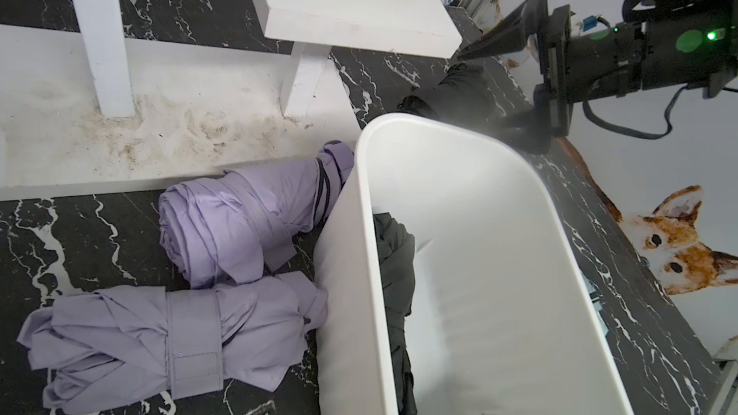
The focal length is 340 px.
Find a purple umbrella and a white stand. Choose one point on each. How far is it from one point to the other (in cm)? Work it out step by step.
Purple umbrella: at (128, 341), depth ≈ 18.8 cm
White stand: at (104, 59), depth ≈ 23.9 cm
Gap across the image ≈ 17.8 cm
Depth gap = 23.9 - 18.8 = 5.1 cm
Distance = √(gap across the image² + depth gap²) = √(17.8² + 5.1²) = 18.5 cm
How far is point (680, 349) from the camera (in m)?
0.474
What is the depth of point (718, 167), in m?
0.475
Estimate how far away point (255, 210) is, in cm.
25.9
